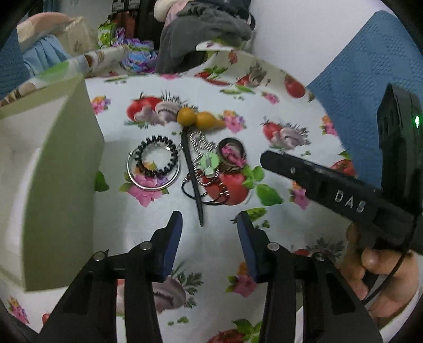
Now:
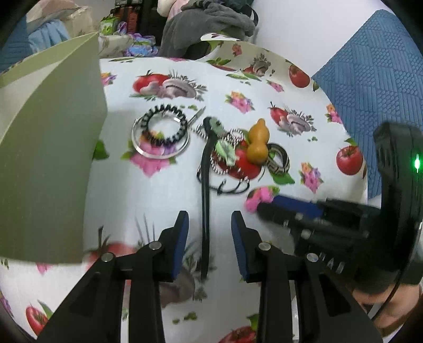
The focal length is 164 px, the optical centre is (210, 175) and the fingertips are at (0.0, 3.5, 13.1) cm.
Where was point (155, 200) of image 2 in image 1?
[151, 227]
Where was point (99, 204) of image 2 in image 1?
[103, 231]
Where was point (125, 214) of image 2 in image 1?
[126, 240]
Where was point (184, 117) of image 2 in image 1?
[174, 147]
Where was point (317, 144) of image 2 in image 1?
[310, 159]
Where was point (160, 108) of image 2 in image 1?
[152, 139]
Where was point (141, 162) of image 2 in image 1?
[137, 193]
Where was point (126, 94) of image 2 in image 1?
[121, 121]
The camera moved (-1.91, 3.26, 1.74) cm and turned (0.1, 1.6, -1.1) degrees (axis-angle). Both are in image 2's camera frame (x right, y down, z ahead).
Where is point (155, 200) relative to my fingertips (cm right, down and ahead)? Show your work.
In image 1: (151, 227)
Lens distortion: too large to triangulate
Depth ≈ 14.3 cm
Right of the camera ≈ -5.0 cm
Down from the camera ≈ 2.4 cm
From the fingertips = (right, down, depth) - fingertips = (-5.0, 2.4, 14.3) - (0.0, 3.5, 13.1) = (-5.0, -1.1, 1.2) cm
Would the fingertips close on that exact spot? no
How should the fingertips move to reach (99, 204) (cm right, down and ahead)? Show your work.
In image 1: (103, 231)
Lens distortion: too large to triangulate
Depth ≈ 12.3 cm
Right of the camera ≈ -10.1 cm
Down from the camera ≈ 2.6 cm
From the fingertips = (right, down, depth) - fingertips = (-10.1, 2.6, 12.3) - (0.0, 3.5, 13.1) = (-10.1, -0.9, -0.8) cm
Would the fingertips close on that exact spot? no
